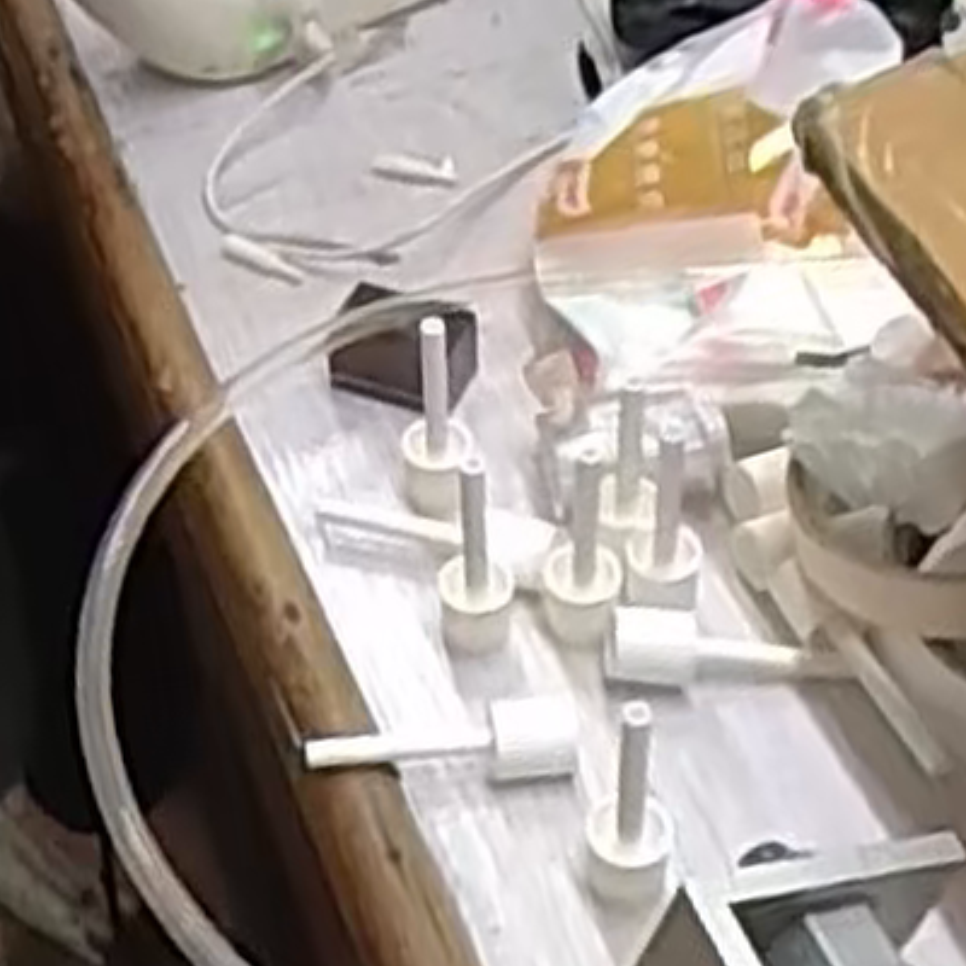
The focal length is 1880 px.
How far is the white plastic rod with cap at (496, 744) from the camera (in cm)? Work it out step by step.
Edge pixels: (300, 755), (578, 736)
True span ~ 6.7 cm
Apparent span = sqrt((578 - 300)**2 + (755 - 736)**2) = 279 px
Distance = focal length * true span / apparent span = 1880 * 6.7 / 279 = 45.1 cm
